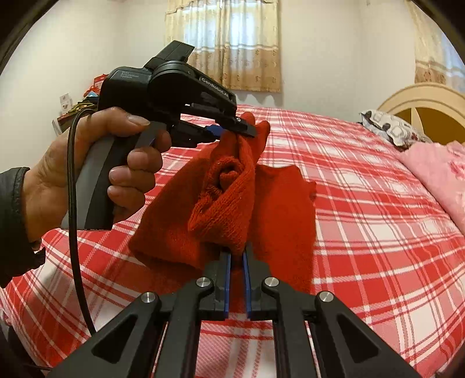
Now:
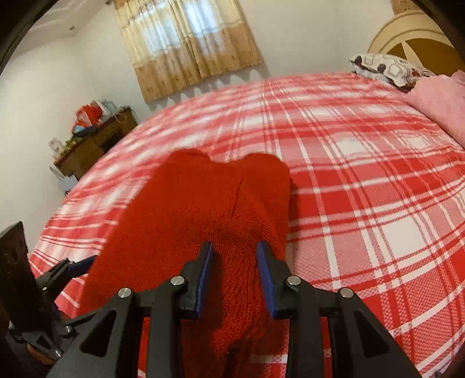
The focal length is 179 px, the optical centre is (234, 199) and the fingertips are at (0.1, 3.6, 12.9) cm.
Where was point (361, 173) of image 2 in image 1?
[357, 195]
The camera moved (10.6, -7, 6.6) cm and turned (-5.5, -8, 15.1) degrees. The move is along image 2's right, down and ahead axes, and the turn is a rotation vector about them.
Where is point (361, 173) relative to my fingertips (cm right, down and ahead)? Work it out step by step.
Match in image 1: (357, 195)
Lens distortion: too large to triangulate
Depth by eye: about 18.9 cm
Right of the camera: about 16.8 cm
Down from the camera: about -3.5 cm
From the fingertips = (right, down, depth) - fingertips = (16.8, -3.5, 18.9) - (0.1, 3.6, 12.9) = (16.7, -7.1, 6.0) cm
Between the fingers? no
